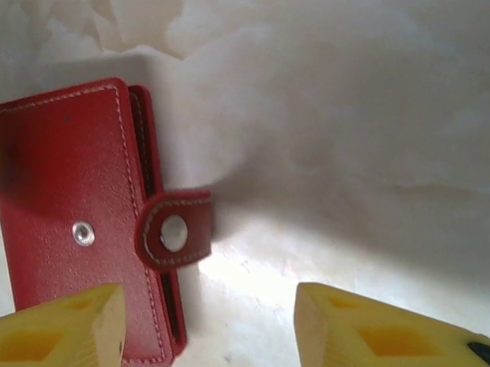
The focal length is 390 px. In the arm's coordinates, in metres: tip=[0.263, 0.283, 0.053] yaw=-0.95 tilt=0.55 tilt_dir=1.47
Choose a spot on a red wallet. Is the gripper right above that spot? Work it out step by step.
Red wallet: pixel (84, 204)
Going straight down, the gripper lands at: (263, 245)
Offset right in the picture ≈ -0.060 m
Offset up in the picture ≈ 0.012 m
Picture right, in the arm's axes = (cos(yaw), sin(yaw)) = (cos(-0.95), sin(-0.95)) = (0.582, -0.813)
Picture up, in the arm's axes = (-sin(yaw), cos(yaw)) = (0.813, 0.582)
Move = offset right × picture right + offset up × picture up = -0.060 × (0.582, -0.813) + 0.012 × (0.813, 0.582) = (-0.025, 0.056) m
Goal = tip + move = (0.263, 0.283) + (-0.025, 0.056) = (0.238, 0.339) m
Length of the move = √((-0.025)² + 0.056²) = 0.061 m
Lined up (within 0.02 m)? 0.061 ≥ 0.02, so no
